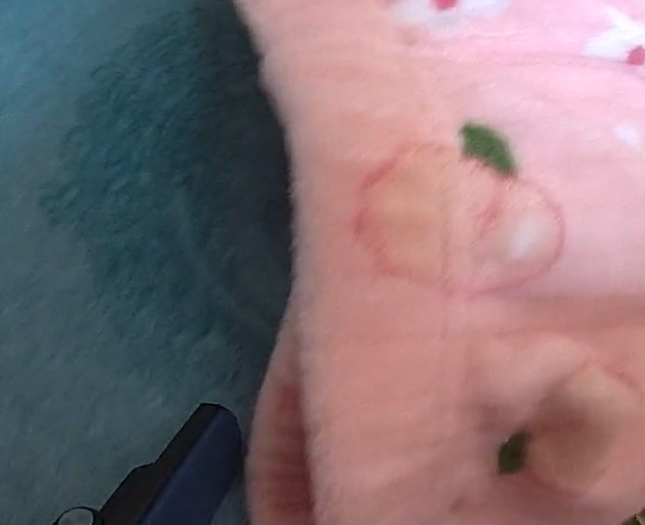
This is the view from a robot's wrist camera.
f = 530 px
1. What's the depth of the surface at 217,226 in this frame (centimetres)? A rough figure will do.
15
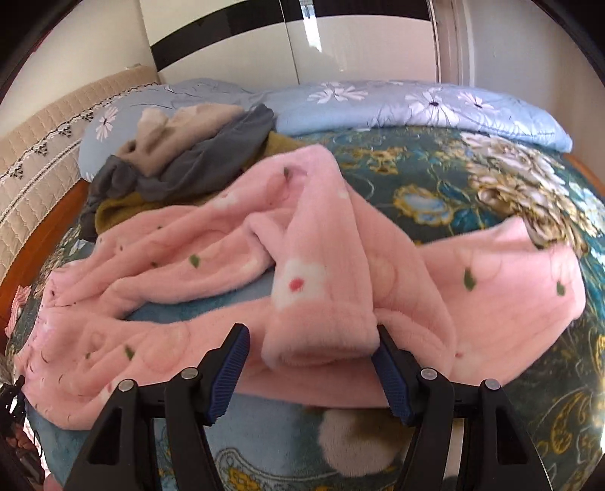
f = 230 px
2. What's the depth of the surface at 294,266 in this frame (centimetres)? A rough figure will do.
12
